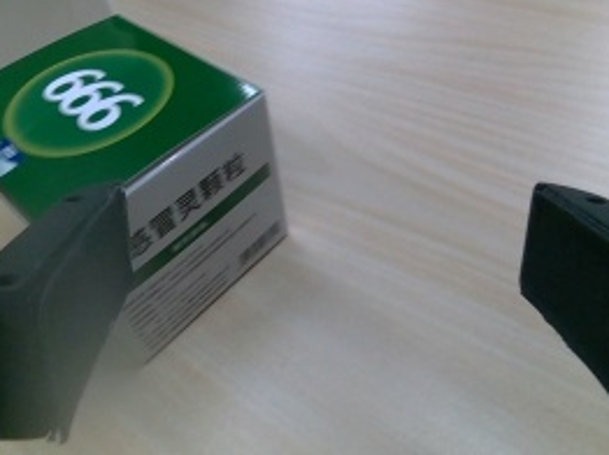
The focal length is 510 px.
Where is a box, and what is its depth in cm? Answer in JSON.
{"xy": [108, 110], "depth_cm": 15.3}
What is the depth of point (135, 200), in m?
0.134
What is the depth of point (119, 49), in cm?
17.7
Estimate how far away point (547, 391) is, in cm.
15.5
